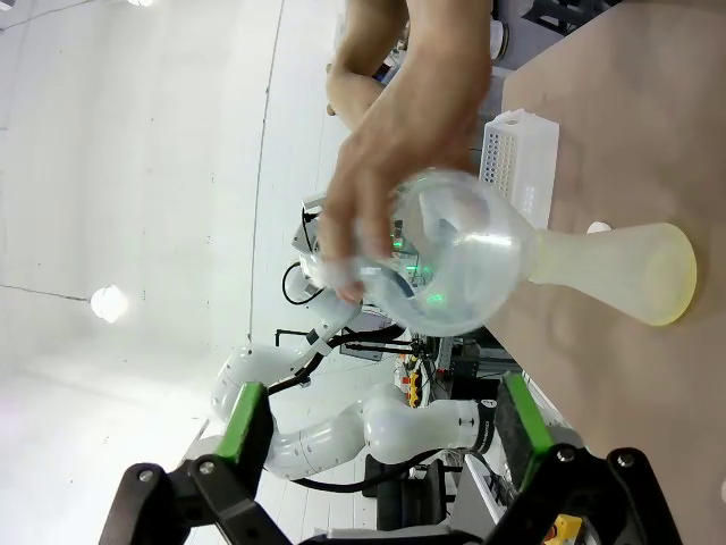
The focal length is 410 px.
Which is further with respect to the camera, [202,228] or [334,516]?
[202,228]

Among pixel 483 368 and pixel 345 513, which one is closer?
pixel 483 368

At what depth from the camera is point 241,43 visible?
3.56m

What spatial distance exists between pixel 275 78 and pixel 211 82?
659mm

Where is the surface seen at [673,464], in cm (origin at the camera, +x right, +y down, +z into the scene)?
(29.7, 18.1, 28.7)

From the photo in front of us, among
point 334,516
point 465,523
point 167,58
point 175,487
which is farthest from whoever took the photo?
point 167,58

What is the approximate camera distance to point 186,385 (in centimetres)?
374.3

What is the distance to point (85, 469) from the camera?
96.70 inches

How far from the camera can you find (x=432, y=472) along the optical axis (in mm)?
2534

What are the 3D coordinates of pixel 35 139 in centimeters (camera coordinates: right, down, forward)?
(-374.9, -157.2, 337.5)

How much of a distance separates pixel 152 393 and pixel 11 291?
2.49 meters

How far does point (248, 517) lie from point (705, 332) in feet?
1.30

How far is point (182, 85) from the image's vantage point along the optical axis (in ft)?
11.78

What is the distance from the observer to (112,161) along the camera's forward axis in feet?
12.05

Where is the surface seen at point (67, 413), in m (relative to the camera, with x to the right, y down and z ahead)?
(-2.762, 1.258, 2.934)

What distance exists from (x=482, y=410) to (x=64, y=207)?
4731 millimetres

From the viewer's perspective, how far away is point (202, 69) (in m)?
3.58

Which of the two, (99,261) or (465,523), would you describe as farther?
(99,261)

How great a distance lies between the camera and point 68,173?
359.4 centimetres

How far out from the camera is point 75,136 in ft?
11.53

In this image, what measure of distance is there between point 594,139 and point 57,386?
457.5cm

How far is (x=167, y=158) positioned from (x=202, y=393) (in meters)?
2.40

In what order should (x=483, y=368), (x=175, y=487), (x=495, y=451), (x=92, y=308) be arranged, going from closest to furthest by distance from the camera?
(x=175, y=487)
(x=495, y=451)
(x=483, y=368)
(x=92, y=308)
